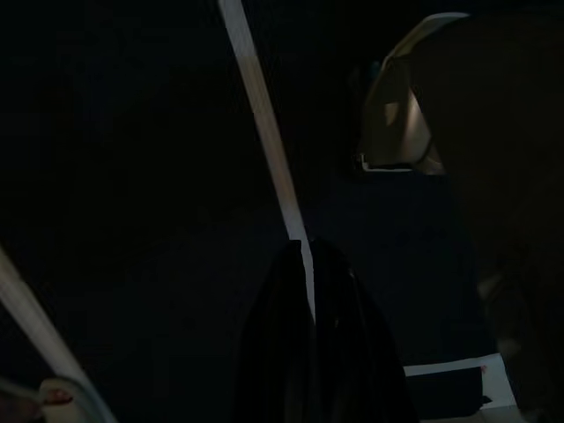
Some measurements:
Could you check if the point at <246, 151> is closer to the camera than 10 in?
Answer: nope
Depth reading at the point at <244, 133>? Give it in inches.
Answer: I'd say 21.3 in.
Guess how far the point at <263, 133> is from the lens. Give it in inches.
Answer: Looks like 21.4 in.
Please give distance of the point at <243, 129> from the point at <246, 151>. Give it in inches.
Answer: It's about 1.3 in.
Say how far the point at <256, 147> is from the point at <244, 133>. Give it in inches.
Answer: About 1.1 in.
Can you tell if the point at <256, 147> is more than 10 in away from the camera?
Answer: yep
